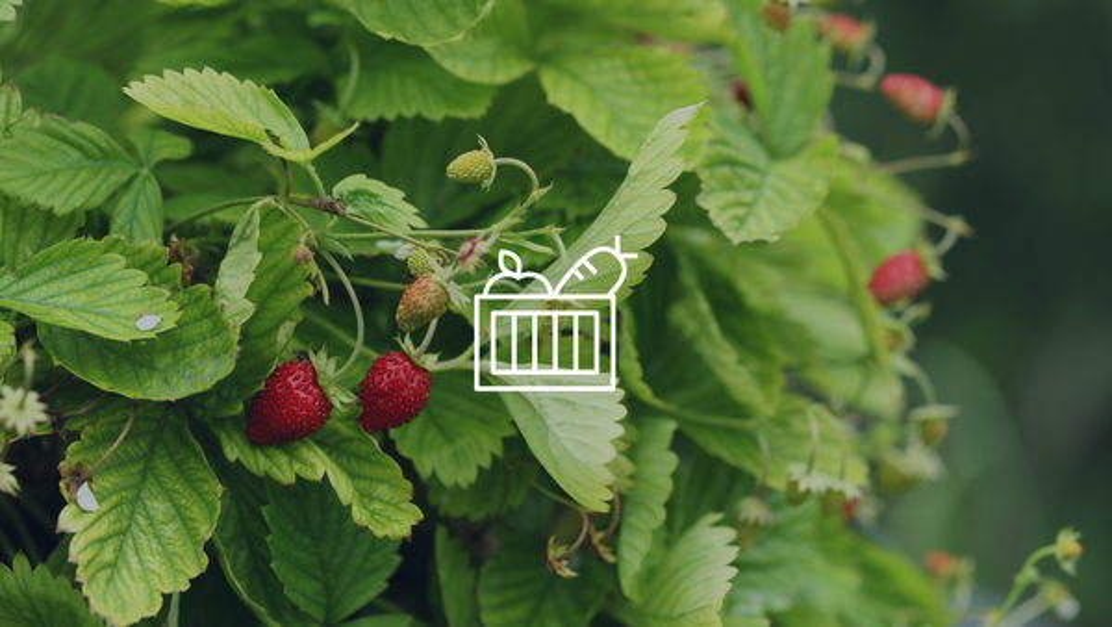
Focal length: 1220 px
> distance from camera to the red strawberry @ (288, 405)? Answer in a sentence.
I'd estimate 20.2 cm.
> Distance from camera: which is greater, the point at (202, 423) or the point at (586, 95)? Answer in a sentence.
The point at (586, 95) is further.
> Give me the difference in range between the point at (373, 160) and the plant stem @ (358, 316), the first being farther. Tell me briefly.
Estimated 5.2 cm.
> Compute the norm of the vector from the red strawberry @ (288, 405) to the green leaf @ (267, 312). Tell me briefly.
About 1.8 cm, straight-line.
